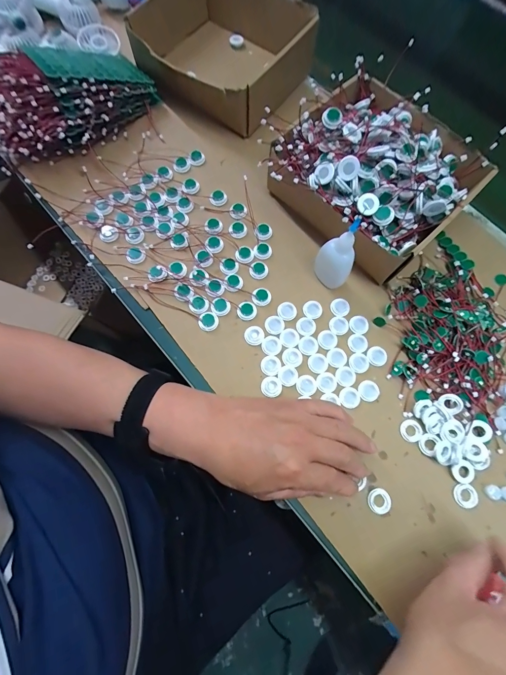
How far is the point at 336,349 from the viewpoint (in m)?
0.356

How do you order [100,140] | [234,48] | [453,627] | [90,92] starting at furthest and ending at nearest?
[234,48] > [100,140] > [90,92] > [453,627]

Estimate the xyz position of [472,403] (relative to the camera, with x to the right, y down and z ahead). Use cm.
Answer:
(24.0, 7.2, 33.4)

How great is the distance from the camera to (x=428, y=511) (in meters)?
0.312

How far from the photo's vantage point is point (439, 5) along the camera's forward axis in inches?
24.63

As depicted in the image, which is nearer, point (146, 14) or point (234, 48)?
point (146, 14)

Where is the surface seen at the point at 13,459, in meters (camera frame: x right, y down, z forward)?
(-0.213, 0.108, 0.272)

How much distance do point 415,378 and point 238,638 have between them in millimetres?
967

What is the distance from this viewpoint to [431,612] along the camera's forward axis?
0.757 ft

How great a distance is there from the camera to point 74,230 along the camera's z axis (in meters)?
0.383

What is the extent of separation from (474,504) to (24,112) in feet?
2.156

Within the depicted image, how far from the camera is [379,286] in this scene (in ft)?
1.260

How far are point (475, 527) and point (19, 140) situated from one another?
0.674m

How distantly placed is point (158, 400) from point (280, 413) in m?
0.117

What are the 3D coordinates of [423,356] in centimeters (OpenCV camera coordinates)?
(19.2, 2.1, 34.3)

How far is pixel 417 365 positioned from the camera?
34.7cm

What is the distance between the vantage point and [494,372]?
0.346m

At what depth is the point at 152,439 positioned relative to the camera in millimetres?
282

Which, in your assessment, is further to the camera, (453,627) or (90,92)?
(90,92)

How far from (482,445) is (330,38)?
3.649ft

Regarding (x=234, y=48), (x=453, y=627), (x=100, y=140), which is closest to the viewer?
(x=453, y=627)

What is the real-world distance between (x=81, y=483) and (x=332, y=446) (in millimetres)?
240
